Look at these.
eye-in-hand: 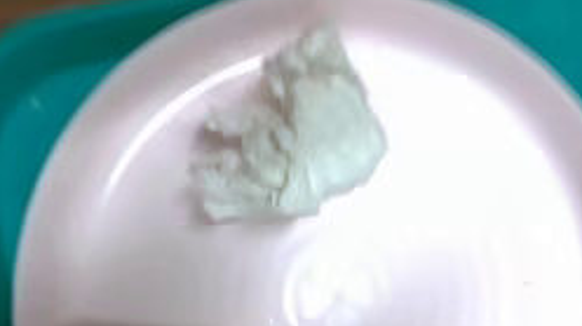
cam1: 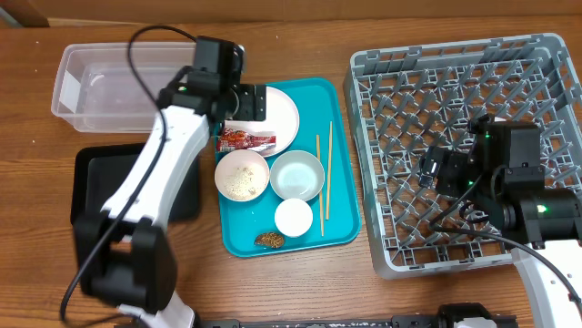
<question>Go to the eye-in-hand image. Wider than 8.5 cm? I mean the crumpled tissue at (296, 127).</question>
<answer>no</answer>
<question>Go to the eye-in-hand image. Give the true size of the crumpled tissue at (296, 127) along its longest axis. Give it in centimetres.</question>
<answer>6.0 cm</answer>
